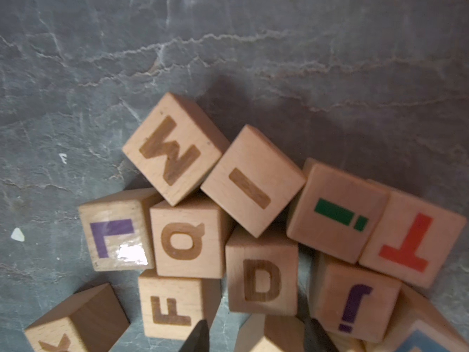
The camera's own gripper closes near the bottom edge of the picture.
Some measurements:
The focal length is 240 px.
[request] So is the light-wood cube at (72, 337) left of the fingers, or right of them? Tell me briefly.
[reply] Should be left.
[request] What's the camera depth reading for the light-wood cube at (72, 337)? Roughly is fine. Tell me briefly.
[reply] 12 centimetres, roughly.
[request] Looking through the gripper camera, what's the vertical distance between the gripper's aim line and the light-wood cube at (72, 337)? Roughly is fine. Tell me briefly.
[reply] A correction of 2 centimetres down.
